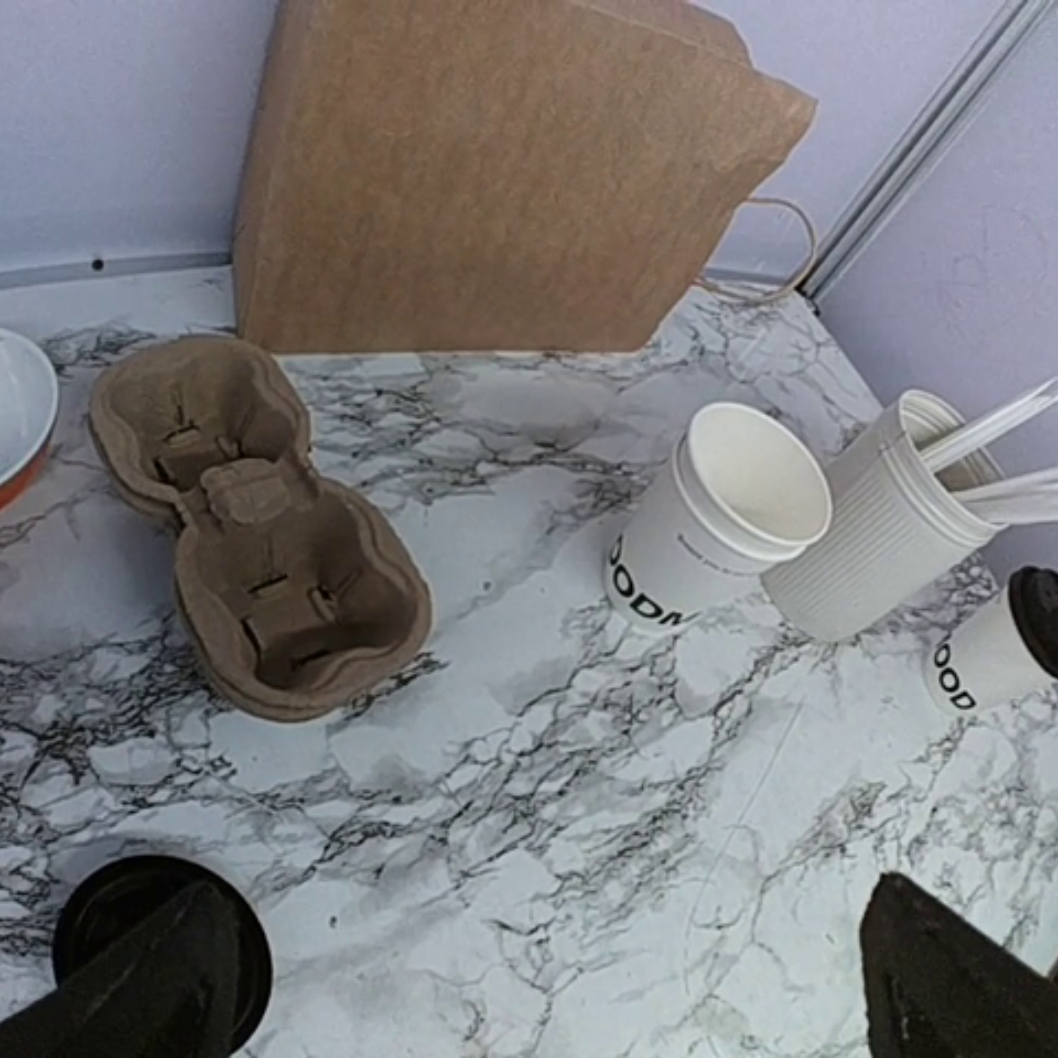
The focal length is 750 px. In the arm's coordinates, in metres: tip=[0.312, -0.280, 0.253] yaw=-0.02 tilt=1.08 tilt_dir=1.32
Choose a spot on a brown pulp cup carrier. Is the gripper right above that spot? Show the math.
Brown pulp cup carrier: pixel (303, 596)
Where the gripper would land: (329, 963)
Offset right in the image ≈ -0.032 m
Offset up in the image ≈ 0.171 m
Image right, in the arm's axes = (cos(yaw), sin(yaw)) = (cos(-0.02), sin(-0.02)) = (1.000, -0.020)
Image up, in the arm's axes = (-sin(yaw), cos(yaw)) = (0.020, 1.000)
Move = offset right * image right + offset up * image up = -0.032 * (1.000, -0.020) + 0.171 * (0.020, 1.000) = (-0.029, 0.172) m
Goal = tip + move = (0.312, -0.280) + (-0.029, 0.172) = (0.283, -0.108) m
Distance to move = sqrt((-0.029)^2 + 0.172^2) = 0.174 m
Lined up (within 0.02 m)? 0.174 >= 0.02, so no
